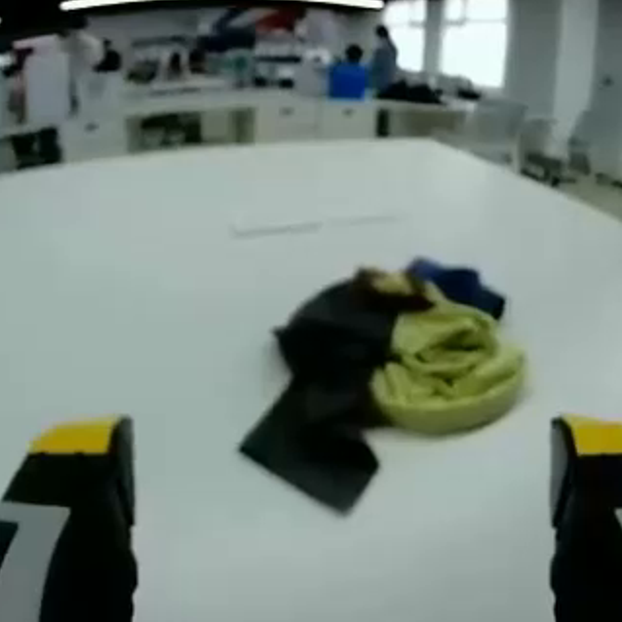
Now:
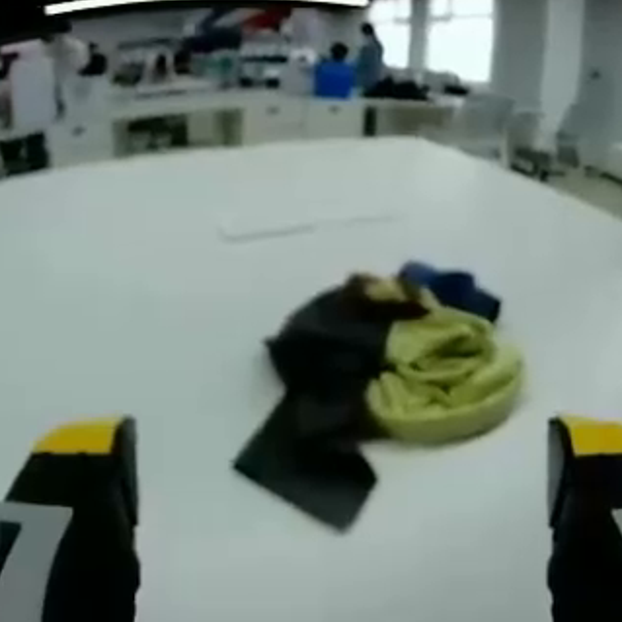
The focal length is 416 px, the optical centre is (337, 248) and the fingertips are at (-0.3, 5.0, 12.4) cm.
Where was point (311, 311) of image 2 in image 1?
[320, 301]
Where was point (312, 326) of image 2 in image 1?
[322, 316]
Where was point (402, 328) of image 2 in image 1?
[408, 320]
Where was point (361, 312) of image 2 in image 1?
[369, 304]
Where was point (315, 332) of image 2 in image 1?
[324, 321]
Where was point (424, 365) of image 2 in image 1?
[428, 357]
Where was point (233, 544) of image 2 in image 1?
[236, 526]
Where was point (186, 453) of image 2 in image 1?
[193, 437]
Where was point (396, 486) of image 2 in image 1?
[400, 474]
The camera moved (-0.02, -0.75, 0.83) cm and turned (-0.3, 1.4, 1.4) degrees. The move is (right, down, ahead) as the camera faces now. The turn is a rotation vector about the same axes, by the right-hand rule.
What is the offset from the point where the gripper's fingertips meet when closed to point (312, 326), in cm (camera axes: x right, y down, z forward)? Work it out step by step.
Same point in image 1: (322, 316)
Lens distortion: small
With the camera's turn undone = (322, 316) rotated by (0.3, -1.4, -1.4) degrees = (313, 314)
Shift in y = 314 - 326 = -12 px
Pixels from centre = 314 - 248 = 66 px
Depth = (focal length × move down - pixels from centre × move ahead) / shift = (416 × (-0.75) - 66 × 0.83) / (-12) = (-312 - 54.78) / (-12) = -366.78 / (-12) = 30.6 cm
Right of the camera = (x - centre x) × depth / focal length = (312 - 337) × 30.6 / 416 = -1.8 cm
Down from the camera = (y - centre y) × depth / focal length = (326 - 248) × 30.6 / 416 = 5.7 cm
Offset = (right, down, depth) - fingertips = (-1.8, 5.7, 30.6) - (-0.3, 5.0, 12.4) = (-1.5, 0.7, 18.2) cm
Between the fingers? no
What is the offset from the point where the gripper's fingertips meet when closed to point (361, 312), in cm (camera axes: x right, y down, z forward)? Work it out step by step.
Same point in image 1: (369, 304)
Lens distortion: too large to triangulate
Depth by eye ≈ 32.8 cm
Right of the camera = (x - centre x) × depth / focal length = (361 - 337) × 32.8 / 416 = 1.9 cm
Down from the camera = (y - centre y) × depth / focal length = (312 - 248) × 32.8 / 416 = 5.0 cm
Offset = (right, down, depth) - fingertips = (1.9, 5.0, 32.8) - (-0.3, 5.0, 12.4) = (2.2, 0.0, 20.4) cm
Between the fingers? no
